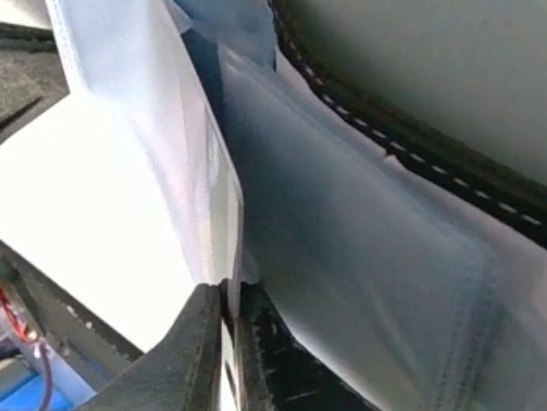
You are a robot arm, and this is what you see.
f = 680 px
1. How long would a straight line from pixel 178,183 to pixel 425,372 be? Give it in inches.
Approximately 2.6 in.
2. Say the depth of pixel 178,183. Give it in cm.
15.1 cm.
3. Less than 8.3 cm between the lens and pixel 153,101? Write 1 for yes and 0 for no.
0
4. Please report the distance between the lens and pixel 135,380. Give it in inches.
3.5 in.
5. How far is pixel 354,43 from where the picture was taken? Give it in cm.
Pixel 354,43 sits about 10.4 cm away.
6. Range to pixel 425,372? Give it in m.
It's roughly 0.120 m from the lens.
